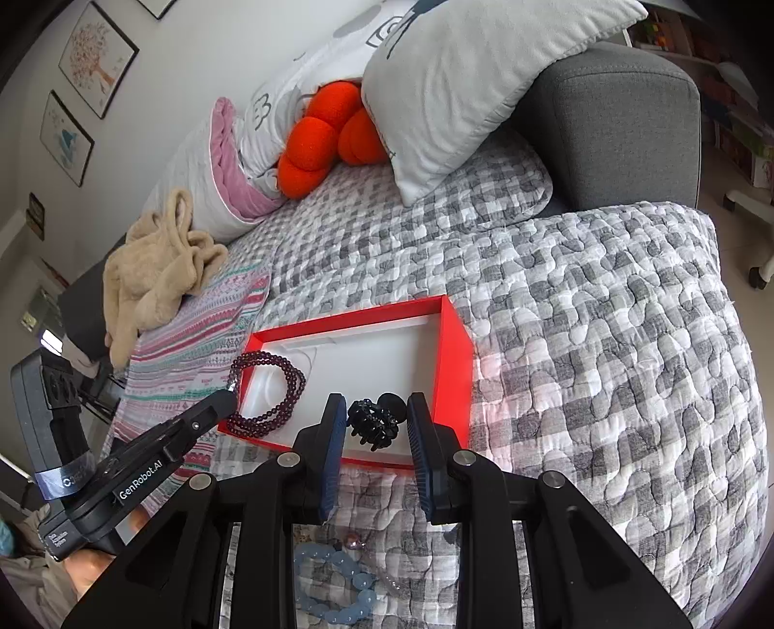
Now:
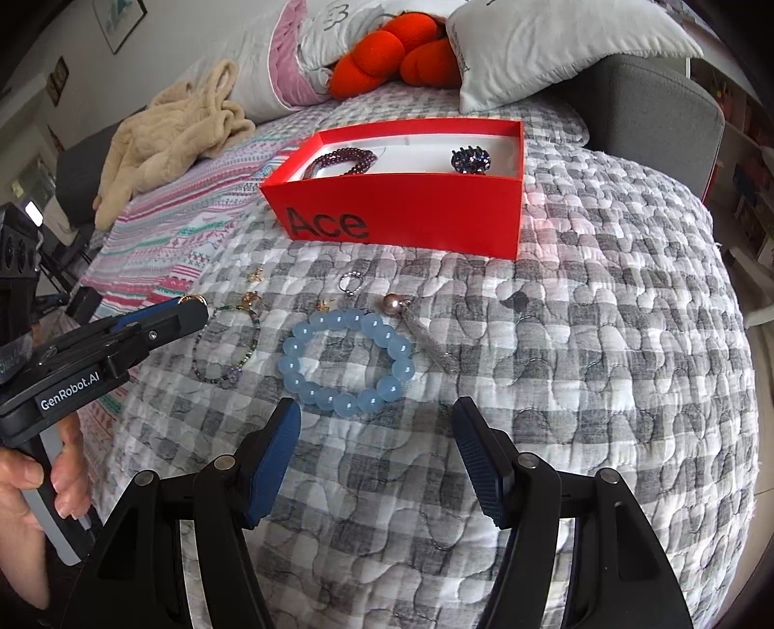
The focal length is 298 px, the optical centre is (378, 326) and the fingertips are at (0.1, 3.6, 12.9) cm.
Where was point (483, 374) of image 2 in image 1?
[428, 600]
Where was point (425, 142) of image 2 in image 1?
[351, 339]
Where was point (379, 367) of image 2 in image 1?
[352, 591]
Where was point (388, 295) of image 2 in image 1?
[349, 532]
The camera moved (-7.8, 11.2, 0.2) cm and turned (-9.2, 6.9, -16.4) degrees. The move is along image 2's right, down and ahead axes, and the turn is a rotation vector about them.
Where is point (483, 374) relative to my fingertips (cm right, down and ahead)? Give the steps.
In image 1: (428, 600)
Lens distortion: too large to triangulate
Estimated depth ≈ 13.4 cm
Right of the camera ≈ 5.0 cm
Down from the camera ≈ 2.2 cm
Offset = (right, down, depth) − fingertips = (5.0, 2.2, 13.4) − (0.1, 3.6, 12.9) = (4.9, -1.4, 0.5) cm
Between the fingers? maybe
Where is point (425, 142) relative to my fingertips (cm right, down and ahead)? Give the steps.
In image 1: (351, 339)
Lens distortion: too large to triangulate
Estimated depth ≈ 19.9 cm
Right of the camera ≈ 3.7 cm
Down from the camera ≈ -14.5 cm
Offset = (right, down, depth) − fingertips = (3.7, -14.5, 19.9) − (0.1, 3.6, 12.9) = (3.6, -18.1, 7.0) cm
Between the fingers? no
